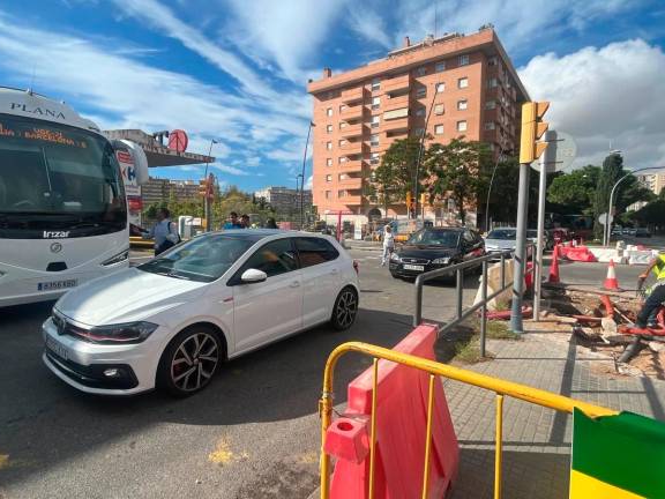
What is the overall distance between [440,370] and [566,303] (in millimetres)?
8063

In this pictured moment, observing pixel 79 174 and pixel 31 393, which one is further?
pixel 79 174

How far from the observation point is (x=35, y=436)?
118 inches

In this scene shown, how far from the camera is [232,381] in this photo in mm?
4152

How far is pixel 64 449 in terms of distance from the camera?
2.87 m

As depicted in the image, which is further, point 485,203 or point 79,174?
point 485,203

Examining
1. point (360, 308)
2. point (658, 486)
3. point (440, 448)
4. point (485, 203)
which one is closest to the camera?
point (658, 486)

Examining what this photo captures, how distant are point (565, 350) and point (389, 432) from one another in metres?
4.14

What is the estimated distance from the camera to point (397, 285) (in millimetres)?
10457

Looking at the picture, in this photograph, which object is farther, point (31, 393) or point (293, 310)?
point (293, 310)

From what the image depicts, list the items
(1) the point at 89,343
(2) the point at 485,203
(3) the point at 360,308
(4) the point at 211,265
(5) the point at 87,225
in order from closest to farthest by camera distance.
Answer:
(1) the point at 89,343, (4) the point at 211,265, (5) the point at 87,225, (3) the point at 360,308, (2) the point at 485,203

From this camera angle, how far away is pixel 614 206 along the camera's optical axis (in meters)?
58.0

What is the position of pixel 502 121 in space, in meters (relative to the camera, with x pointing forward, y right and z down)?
(57.65, 22.24, -16.83)

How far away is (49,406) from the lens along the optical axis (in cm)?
346

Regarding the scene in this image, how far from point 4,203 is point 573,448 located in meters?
6.46

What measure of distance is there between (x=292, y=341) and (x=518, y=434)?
294cm

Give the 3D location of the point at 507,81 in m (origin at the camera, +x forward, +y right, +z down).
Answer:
(61.87, 24.50, -23.77)

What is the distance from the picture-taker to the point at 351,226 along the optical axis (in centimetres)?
4753

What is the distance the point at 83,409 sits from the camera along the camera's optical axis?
342 cm

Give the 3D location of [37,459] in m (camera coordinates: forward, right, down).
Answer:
(2.75, -2.05, 1.46)

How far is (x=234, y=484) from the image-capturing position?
2626mm

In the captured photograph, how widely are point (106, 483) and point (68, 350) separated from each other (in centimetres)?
127

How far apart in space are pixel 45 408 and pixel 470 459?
344 centimetres
